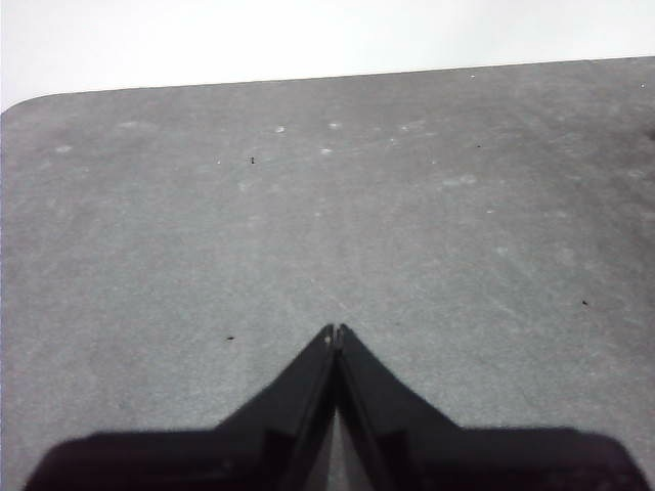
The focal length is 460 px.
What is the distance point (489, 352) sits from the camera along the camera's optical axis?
26.0 centimetres

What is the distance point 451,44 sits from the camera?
64.8cm

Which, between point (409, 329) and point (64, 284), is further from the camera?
point (64, 284)

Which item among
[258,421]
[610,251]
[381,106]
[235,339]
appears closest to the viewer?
[258,421]

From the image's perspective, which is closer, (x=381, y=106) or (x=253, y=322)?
(x=253, y=322)

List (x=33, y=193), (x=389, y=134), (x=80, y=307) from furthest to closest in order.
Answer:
(x=389, y=134), (x=33, y=193), (x=80, y=307)

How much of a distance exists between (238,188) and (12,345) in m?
0.208

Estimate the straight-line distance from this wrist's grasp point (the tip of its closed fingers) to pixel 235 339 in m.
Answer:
0.156

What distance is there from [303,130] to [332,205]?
16.5 cm

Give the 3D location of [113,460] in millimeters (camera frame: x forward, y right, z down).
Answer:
(53, -25, 24)

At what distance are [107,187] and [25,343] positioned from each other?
0.187 meters

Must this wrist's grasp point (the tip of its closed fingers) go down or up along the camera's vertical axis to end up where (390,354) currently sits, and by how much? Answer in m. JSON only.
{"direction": "down", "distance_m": 0.034}

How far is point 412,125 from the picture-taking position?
523 millimetres

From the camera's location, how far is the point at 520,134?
49.4cm

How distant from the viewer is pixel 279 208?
1.280 ft

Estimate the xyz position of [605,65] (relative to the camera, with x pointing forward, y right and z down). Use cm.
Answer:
(66.8, 38.6, -25.8)

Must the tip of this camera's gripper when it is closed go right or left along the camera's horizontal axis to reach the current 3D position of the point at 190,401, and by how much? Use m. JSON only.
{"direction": "left", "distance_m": 0.074}

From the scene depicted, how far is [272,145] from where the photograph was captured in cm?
49.1

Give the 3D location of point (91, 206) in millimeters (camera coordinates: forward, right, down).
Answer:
(401, -209, -34)

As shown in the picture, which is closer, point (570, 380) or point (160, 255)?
point (570, 380)

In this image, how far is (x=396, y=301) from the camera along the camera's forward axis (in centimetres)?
29.5

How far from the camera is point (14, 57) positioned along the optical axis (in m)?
0.608

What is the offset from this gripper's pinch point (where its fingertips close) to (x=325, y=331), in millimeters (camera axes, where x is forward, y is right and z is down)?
(-9, -2, -4)

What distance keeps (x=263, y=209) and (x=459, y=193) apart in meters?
0.167

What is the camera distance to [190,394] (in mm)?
244

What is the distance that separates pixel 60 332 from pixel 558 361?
0.289 meters

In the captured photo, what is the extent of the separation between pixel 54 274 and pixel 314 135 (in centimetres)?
28.9
